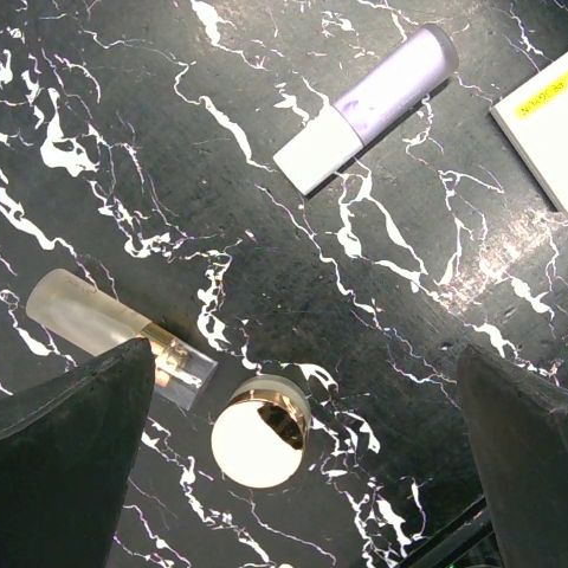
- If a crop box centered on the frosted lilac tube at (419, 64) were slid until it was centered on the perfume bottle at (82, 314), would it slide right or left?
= left
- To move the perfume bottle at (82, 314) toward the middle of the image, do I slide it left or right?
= right
